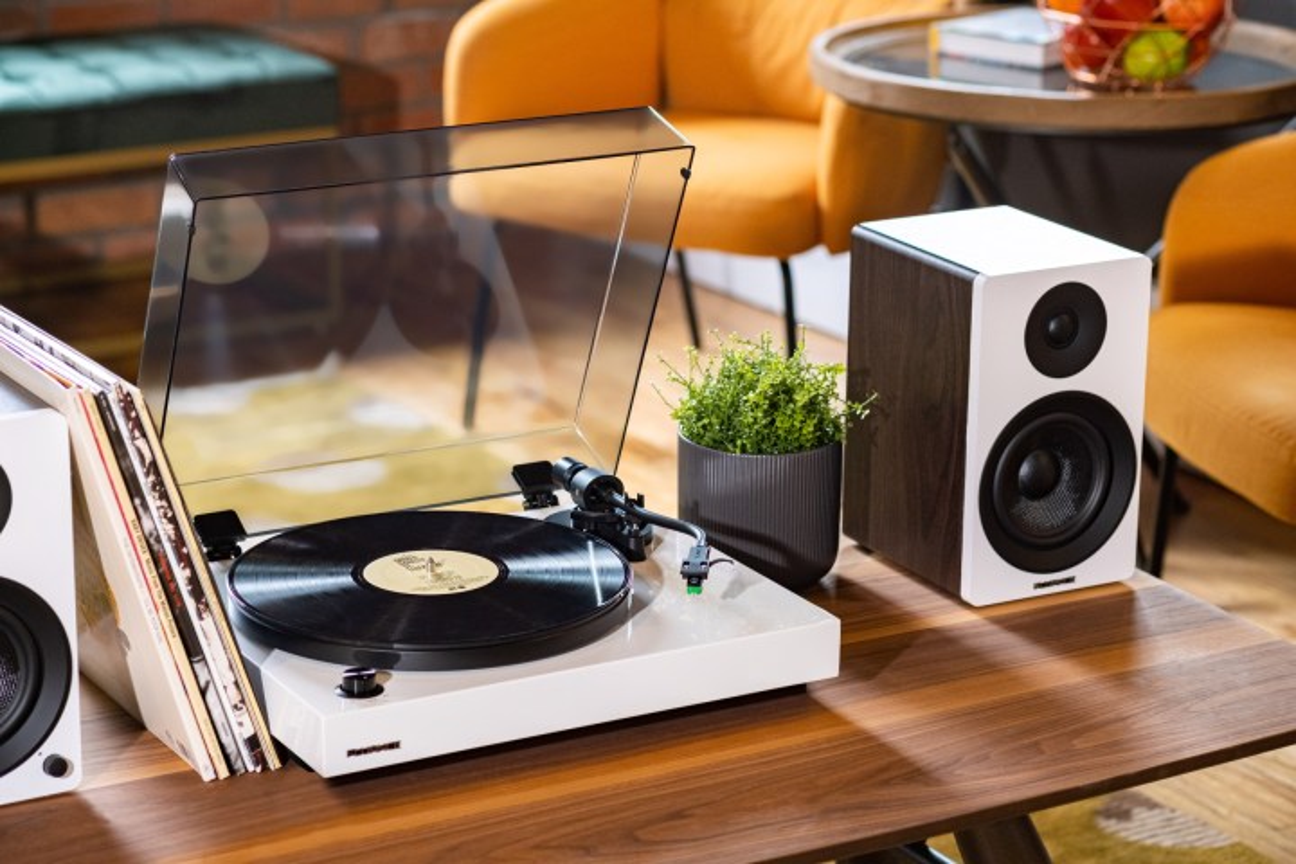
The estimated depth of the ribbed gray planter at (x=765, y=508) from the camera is 2.27 metres.
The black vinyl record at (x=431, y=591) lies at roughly 2.10 metres from the camera.
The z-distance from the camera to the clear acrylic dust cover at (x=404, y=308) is 2.47 metres.
